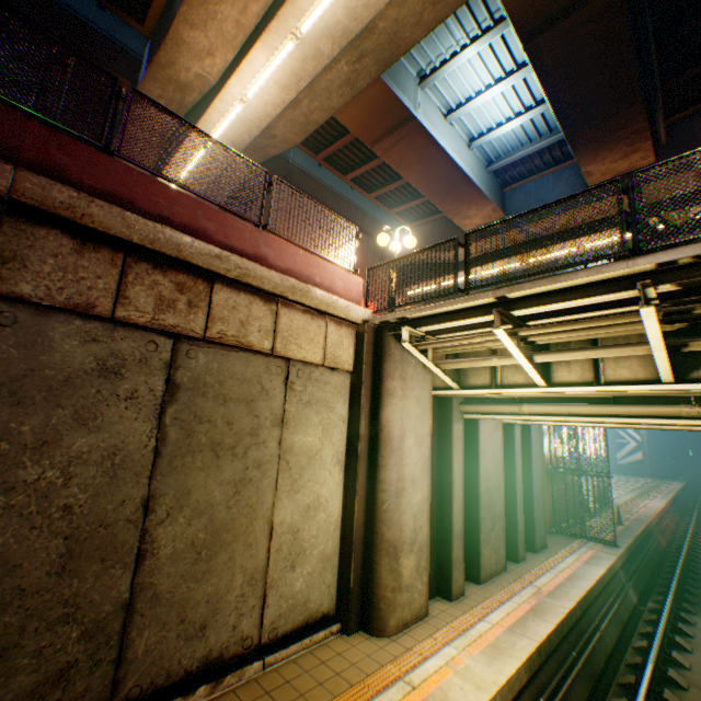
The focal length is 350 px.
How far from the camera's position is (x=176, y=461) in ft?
16.2

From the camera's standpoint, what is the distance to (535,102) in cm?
1259

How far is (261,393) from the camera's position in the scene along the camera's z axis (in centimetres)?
599

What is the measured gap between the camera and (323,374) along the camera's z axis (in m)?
7.00

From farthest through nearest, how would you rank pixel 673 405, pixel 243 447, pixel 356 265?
pixel 356 265, pixel 673 405, pixel 243 447

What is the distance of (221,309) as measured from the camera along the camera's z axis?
559 centimetres

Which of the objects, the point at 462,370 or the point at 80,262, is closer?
the point at 80,262

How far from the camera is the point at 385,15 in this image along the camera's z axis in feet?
26.7

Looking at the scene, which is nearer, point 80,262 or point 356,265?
point 80,262

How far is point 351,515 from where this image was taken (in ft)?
22.5

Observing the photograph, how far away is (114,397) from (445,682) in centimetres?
637

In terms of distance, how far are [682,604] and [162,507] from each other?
15.6 metres

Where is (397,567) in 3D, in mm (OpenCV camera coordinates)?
(894, 4175, 6730)

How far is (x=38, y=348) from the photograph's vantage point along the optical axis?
13.2 ft

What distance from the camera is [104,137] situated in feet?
16.2

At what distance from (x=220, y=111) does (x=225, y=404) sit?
933 cm

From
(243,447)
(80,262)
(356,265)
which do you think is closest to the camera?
(80,262)

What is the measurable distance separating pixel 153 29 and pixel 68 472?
44.7 ft

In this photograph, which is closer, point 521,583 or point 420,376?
point 420,376

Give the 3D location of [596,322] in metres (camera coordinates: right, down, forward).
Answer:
(3.66, -0.42, 5.22)

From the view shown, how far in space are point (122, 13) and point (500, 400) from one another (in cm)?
1572

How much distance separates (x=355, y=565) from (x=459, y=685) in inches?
89.8

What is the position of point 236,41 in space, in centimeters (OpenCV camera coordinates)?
(-290, -785, 889)
